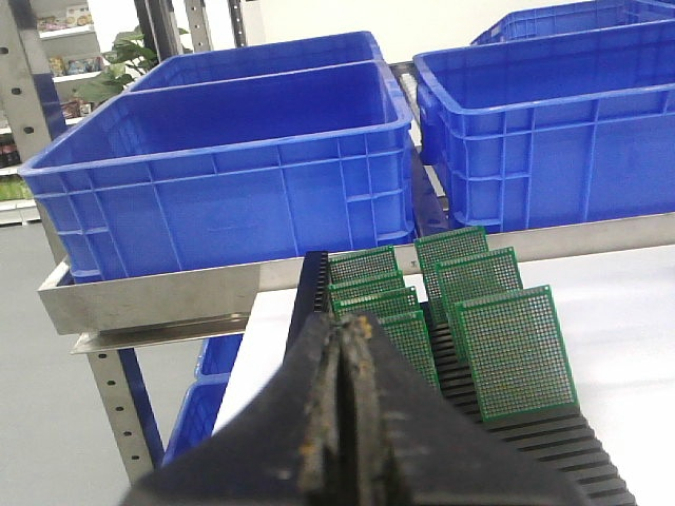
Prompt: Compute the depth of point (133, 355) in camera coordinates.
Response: ~83.2 cm

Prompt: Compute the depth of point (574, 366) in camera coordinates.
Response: ~41.2 cm

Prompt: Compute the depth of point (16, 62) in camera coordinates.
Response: ~65.1 cm

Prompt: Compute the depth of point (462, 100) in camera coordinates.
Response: ~82.1 cm

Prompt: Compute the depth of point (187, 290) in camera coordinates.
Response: ~61.2 cm

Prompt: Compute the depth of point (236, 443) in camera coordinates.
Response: ~6.6 cm

